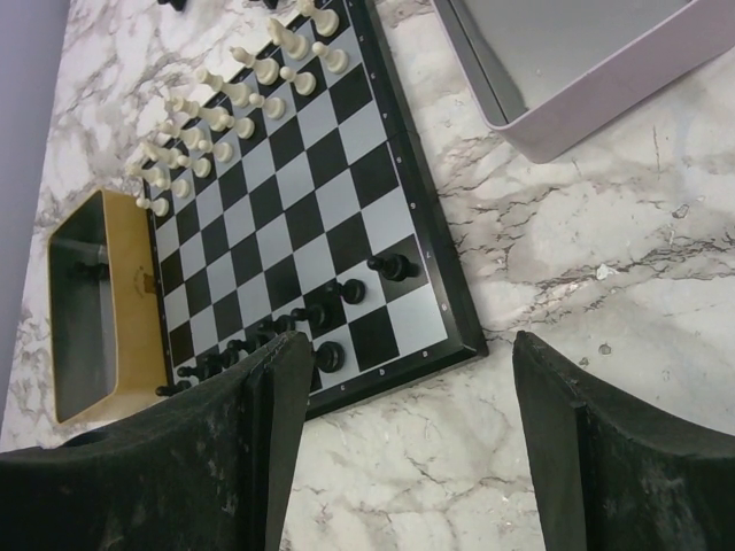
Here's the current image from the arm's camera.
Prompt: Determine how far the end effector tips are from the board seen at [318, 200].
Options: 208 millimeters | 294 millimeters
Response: 208 millimeters

